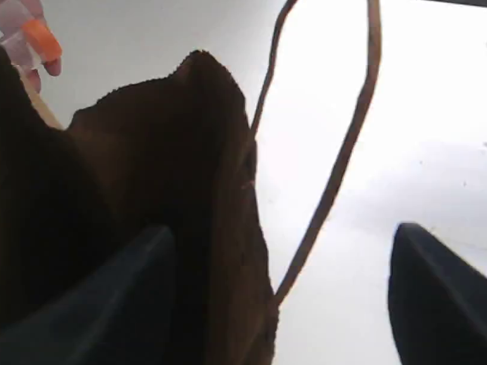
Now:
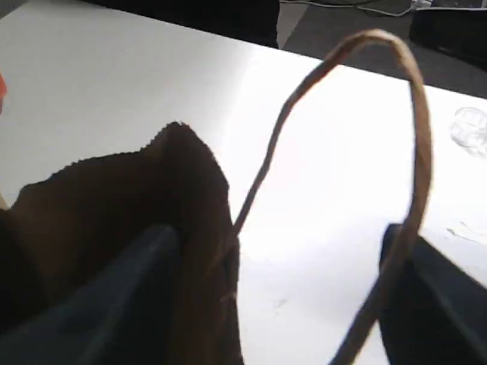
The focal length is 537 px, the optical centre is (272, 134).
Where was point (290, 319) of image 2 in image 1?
[333, 234]
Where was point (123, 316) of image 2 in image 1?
on the gripper
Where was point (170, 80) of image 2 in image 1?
[208, 28]
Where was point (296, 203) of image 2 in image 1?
[334, 131]
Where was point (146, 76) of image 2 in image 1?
[185, 26]
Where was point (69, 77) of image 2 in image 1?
[115, 34]
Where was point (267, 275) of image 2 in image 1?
[309, 197]
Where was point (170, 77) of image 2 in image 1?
[208, 25]
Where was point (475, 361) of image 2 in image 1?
on the gripper
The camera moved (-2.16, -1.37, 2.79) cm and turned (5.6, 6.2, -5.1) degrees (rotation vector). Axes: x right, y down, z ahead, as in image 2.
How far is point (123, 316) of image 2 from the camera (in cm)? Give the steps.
Match in image 1: it moves with the camera, so can't triangulate
Depth by eye ~ 8.2 cm
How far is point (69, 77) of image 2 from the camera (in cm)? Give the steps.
Match in image 1: (115, 34)
Lens distortion: small
Without the rotation = (115, 34) rotated by (-5.6, -6.2, 5.1) degrees = (60, 68)
Parallax in x = 60 - 69 = -9 px, too small to triangulate
Depth by eye ~ 66.2 cm
